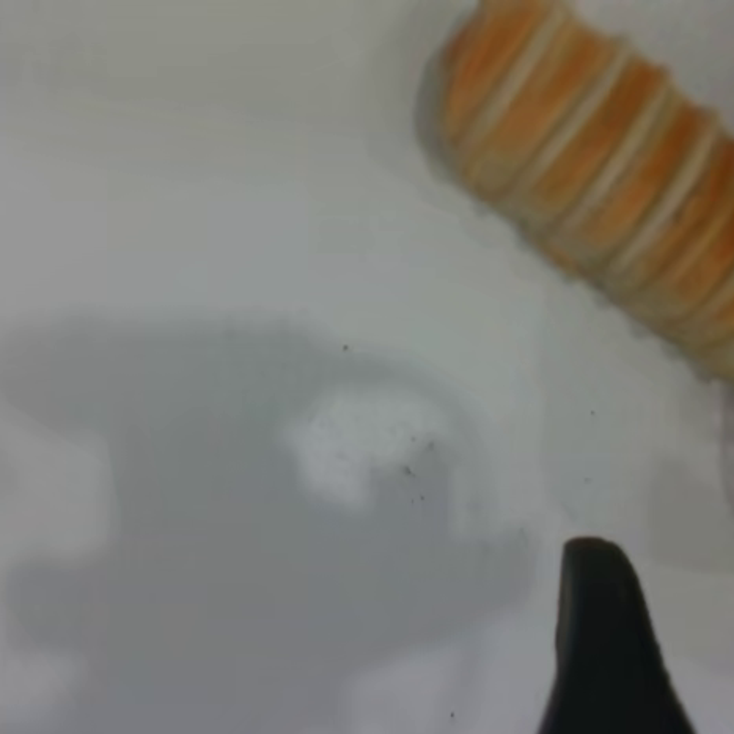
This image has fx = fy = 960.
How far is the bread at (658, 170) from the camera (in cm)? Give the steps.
True size: about 5.5 cm
Edges: (570, 273), (709, 112)
Size in pixels = sqrt((709 - 570)^2 + (273 - 112)^2) = 213 px
Depth = focal length * true size / size in pixels = 960 * 5.5 / 213 = 24.8 cm
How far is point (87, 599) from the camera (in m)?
0.241
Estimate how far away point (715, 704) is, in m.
0.277
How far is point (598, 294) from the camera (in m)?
0.284
